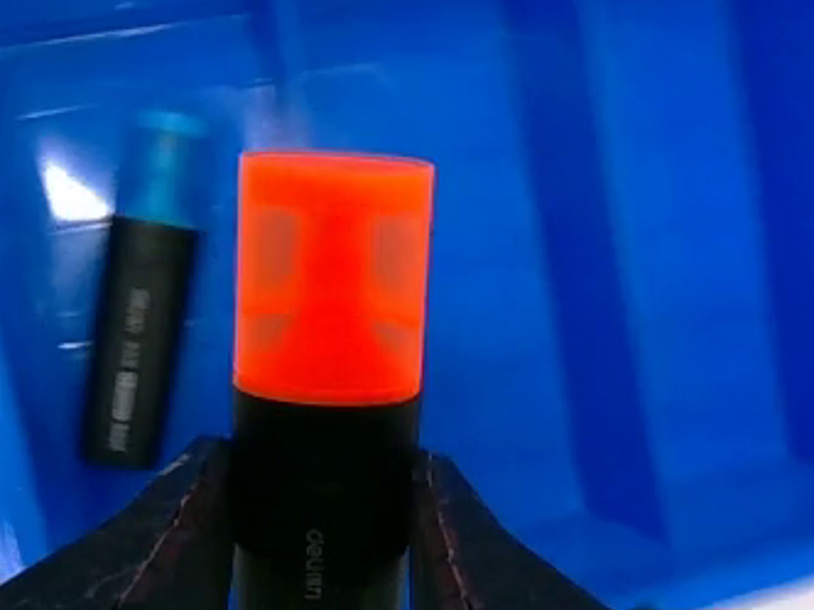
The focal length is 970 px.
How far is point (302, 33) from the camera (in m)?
0.294
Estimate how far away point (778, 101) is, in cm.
31.3
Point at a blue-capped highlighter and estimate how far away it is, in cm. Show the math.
Pixel: (140, 305)
Opposite edges: (118, 469), (171, 112)
Size in the image = √((171 - 118)² + (469 - 112)²) = 361 px
Actual size ≈ 10.3 cm
Depth = focal length × actual size / size in the image = 970 × 10.3 / 361 = 27.7 cm
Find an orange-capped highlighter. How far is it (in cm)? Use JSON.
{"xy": [324, 500], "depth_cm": 13.1}
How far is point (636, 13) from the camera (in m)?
0.320
